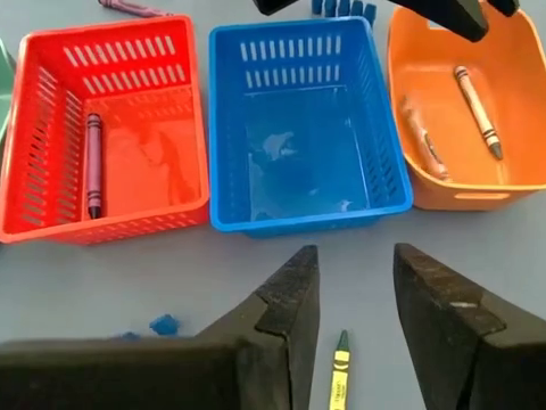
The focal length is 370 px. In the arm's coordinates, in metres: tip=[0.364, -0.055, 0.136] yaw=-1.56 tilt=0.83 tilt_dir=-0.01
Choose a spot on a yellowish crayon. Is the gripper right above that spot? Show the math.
Yellowish crayon: pixel (341, 354)
Where the gripper would land: (333, 334)
Gap right in the image: about 0.004 m
Gap up in the image: about -0.012 m
Image right, in the arm's axes = (cos(yaw), sin(yaw)) = (cos(-1.56), sin(-1.56)) = (0.011, -1.000)
Image up, in the arm's axes = (-sin(yaw), cos(yaw)) = (1.000, 0.011)
Move = gap right * image right + gap up * image up = 0.004 * (0.011, -1.000) + (-0.012) * (1.000, 0.011) = (-0.012, -0.004) m
Goal = tip + move = (0.364, -0.055) + (-0.012, -0.004) = (0.352, -0.059) m
Distance to move = sqrt((-0.012)^2 + (-0.004)^2) = 0.013 m
Lined up (within 0.02 m)? 0.013 < 0.02, so yes
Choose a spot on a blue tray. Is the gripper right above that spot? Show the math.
Blue tray: pixel (309, 170)
Where the gripper would land: (333, 334)
Gap right in the image: about -0.016 m
Gap up in the image: about 0.115 m
Image right, in the arm's axes = (cos(yaw), sin(yaw)) = (cos(-1.56), sin(-1.56)) = (0.011, -1.000)
Image up, in the arm's axes = (-sin(yaw), cos(yaw)) = (1.000, 0.011)
Move = gap right * image right + gap up * image up = -0.016 * (0.011, -1.000) + 0.115 * (1.000, 0.011) = (0.115, 0.017) m
Goal = tip + move = (0.364, -0.055) + (0.115, 0.017) = (0.479, -0.038) m
Distance to move = sqrt(0.115^2 + 0.017^2) = 0.116 m
Lined up (within 0.02 m)? 0.116 >= 0.02, so no
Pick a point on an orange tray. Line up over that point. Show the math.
Orange tray: pixel (504, 60)
Where the gripper would land: (333, 334)
Gap right in the image: about 0.134 m
Gap up in the image: about 0.197 m
Image right, in the arm's axes = (cos(yaw), sin(yaw)) = (cos(-1.56), sin(-1.56)) = (0.011, -1.000)
Image up, in the arm's axes = (-sin(yaw), cos(yaw)) = (1.000, 0.011)
Move = gap right * image right + gap up * image up = 0.134 * (0.011, -1.000) + 0.197 * (1.000, 0.011) = (0.198, -0.132) m
Goal = tip + move = (0.364, -0.055) + (0.198, -0.132) = (0.562, -0.187) m
Distance to move = sqrt(0.198^2 + (-0.132)^2) = 0.238 m
Lined up before the move (within 0.02 m)? 0.238 >= 0.02, so no
